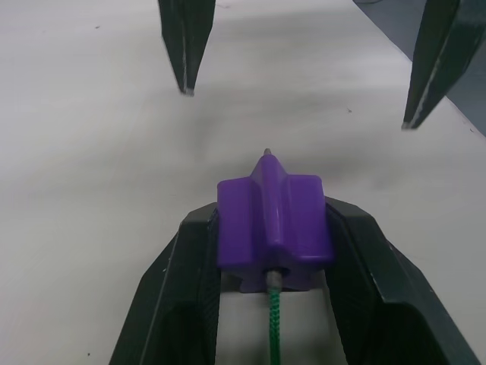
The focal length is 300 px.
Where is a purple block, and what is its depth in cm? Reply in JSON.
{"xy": [272, 209], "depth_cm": 7.5}
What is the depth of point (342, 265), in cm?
7.1
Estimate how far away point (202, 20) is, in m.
0.103
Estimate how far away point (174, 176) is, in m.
0.126
